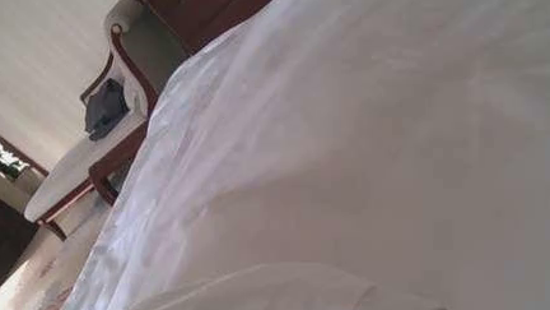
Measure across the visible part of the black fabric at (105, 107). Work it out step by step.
Actual span: about 38.2 cm
Edge pixels: (85, 128), (123, 90)
Span in pixels = sqrt((123 - 85)^2 + (128 - 90)^2) = 54 px
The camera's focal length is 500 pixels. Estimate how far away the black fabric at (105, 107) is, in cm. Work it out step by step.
Depth = focal length * actual span / span in pixels = 500 * 38.2 / 54 = 353.7 cm
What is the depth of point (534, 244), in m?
0.244
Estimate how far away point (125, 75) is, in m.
3.110
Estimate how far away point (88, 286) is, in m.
0.959
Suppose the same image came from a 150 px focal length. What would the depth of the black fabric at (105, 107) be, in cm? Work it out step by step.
Depth = focal length * actual span / span in pixels = 150 * 38.2 / 54 = 106.1 cm
